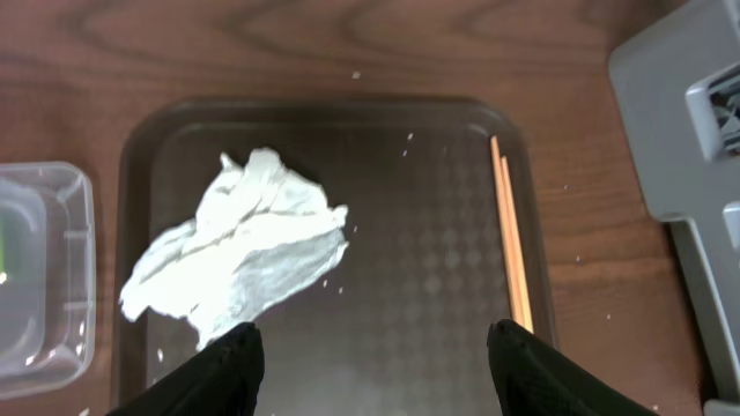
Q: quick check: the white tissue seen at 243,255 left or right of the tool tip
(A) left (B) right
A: (A)
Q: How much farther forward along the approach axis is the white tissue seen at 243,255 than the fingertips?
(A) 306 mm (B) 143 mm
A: (B)
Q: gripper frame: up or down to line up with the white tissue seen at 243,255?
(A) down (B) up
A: (A)
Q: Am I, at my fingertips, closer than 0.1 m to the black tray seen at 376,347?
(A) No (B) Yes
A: (A)
